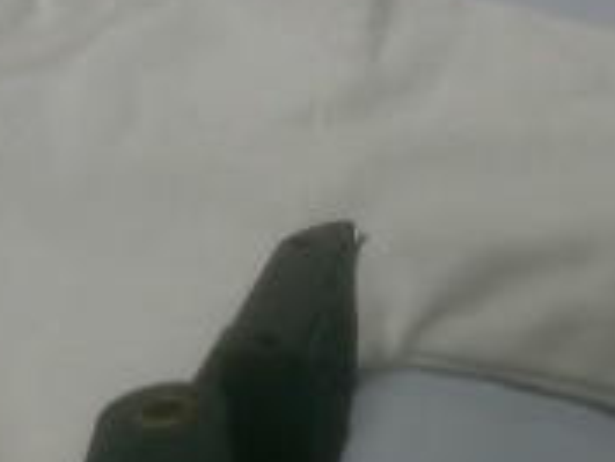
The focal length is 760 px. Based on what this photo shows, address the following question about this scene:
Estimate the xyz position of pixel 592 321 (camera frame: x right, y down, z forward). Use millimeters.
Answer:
(59, 19, 149)

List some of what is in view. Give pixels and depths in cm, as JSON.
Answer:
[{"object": "unfolded sleeve", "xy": [568, 231], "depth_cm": 16.0}]

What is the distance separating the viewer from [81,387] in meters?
0.170

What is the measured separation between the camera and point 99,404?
0.167 meters

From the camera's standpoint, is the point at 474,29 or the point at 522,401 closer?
the point at 522,401

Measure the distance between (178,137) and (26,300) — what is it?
5.3 cm

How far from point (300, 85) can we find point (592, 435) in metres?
0.114

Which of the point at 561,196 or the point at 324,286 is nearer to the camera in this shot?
the point at 324,286

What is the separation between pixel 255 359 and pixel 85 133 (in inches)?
5.93

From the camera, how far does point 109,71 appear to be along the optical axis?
8.65 inches

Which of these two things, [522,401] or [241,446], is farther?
[522,401]

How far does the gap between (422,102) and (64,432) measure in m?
0.114

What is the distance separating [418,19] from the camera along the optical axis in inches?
8.20

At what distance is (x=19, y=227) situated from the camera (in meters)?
0.197

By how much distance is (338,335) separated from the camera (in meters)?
0.086

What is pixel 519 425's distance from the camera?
0.149 meters

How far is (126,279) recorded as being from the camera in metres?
0.183

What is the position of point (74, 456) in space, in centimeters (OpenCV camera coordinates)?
(-4.6, 4.6, 16.2)
